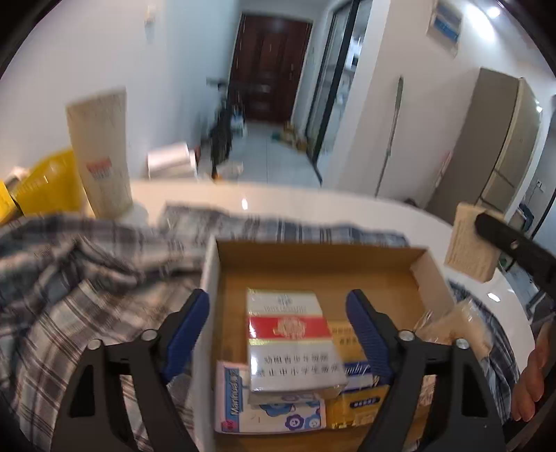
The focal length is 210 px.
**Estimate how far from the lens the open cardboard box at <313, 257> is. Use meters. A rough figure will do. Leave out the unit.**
0.19

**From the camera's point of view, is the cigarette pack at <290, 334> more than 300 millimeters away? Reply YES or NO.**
NO

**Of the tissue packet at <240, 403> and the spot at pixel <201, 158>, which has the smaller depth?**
tissue packet at <240, 403>

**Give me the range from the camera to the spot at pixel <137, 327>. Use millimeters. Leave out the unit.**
137

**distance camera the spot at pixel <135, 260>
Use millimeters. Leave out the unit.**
171

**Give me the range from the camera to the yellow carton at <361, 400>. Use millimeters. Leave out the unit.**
109

